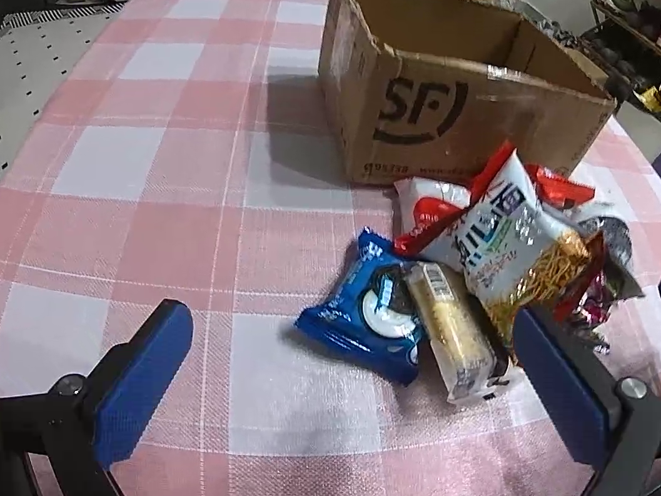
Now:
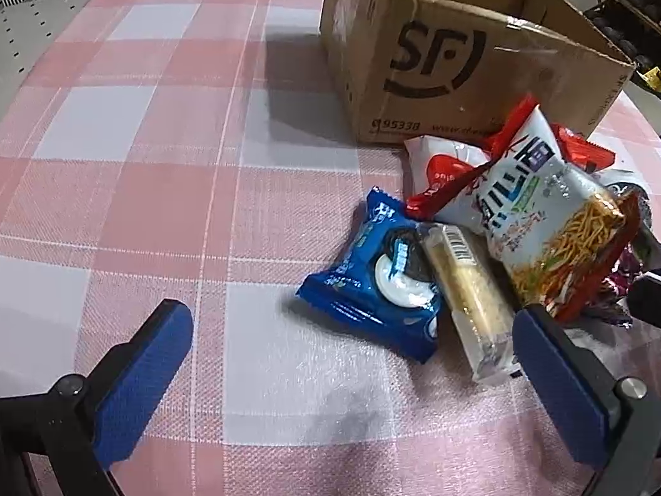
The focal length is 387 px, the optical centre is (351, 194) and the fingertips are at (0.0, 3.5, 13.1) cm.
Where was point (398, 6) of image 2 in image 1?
[384, 64]
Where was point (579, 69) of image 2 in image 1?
[560, 109]
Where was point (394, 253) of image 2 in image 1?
[380, 288]
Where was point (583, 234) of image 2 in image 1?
[550, 272]
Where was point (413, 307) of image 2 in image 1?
[396, 337]
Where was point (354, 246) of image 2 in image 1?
[345, 283]
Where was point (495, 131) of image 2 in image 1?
[479, 170]
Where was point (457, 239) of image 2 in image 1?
[436, 276]
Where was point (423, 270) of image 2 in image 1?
[405, 304]
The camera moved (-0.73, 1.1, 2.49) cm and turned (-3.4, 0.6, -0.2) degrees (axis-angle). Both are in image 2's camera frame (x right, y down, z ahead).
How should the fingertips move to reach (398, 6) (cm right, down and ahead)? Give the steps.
In image 1: (384, 64)
Lens distortion: too large to triangulate
Estimated depth ≈ 19.3 cm
Right of the camera ≈ 2.6 cm
Down from the camera ≈ -10.3 cm
From the fingertips = (right, down, depth) - fingertips = (2.6, -10.3, 19.3) - (0.0, 3.5, 13.1) = (2.6, -13.8, 6.2) cm
Is that point where the fingertips would close? no
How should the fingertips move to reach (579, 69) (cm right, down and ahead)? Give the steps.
In image 1: (560, 109)
Lens distortion: too large to triangulate
Estimated depth ≈ 23.3 cm
Right of the camera ≈ 16.4 cm
Down from the camera ≈ -9.0 cm
From the fingertips = (right, down, depth) - fingertips = (16.4, -9.0, 23.3) - (0.0, 3.5, 13.1) = (16.4, -12.5, 10.2) cm
Is that point where the fingertips would close? no
